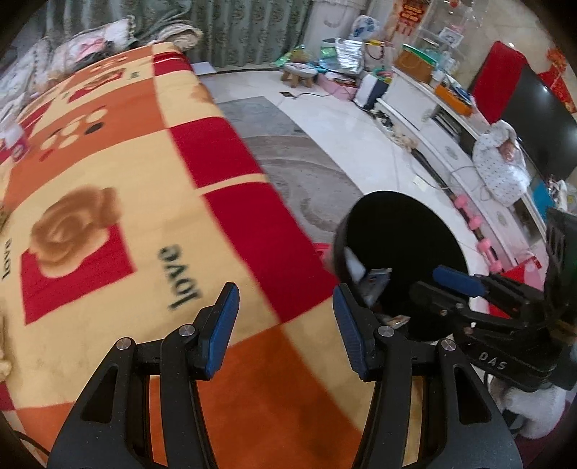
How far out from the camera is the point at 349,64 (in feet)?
4.463

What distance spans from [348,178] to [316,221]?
0.328 meters

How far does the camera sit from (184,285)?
0.147 metres

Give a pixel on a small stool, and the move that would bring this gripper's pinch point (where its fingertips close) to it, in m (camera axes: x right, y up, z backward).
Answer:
(299, 71), offset (0.101, 1.265, -1.208)

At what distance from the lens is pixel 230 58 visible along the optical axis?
1.493 meters

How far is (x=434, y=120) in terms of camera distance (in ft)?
3.562

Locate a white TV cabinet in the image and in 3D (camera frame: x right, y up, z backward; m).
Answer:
[433,119], at (0.985, 0.777, -1.092)

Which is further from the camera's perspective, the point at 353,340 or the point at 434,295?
the point at 434,295

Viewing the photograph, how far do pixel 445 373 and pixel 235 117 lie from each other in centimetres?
127.2

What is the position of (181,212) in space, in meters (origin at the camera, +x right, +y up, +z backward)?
(-0.090, 0.020, -0.176)

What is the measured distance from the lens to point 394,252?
0.342 meters

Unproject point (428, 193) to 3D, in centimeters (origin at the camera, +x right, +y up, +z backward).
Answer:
(84.8, 25.4, -110.4)

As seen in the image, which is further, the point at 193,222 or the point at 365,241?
the point at 365,241

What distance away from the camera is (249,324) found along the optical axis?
14.3 centimetres

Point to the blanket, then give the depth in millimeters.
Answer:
[144,202], 174 millimeters

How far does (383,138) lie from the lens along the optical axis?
1.298 metres

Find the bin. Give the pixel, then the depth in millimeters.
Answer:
(396, 231), 311 millimeters

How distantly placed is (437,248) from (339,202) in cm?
63.0

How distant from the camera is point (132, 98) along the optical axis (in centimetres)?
26.4

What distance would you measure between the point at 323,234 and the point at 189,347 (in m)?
0.746
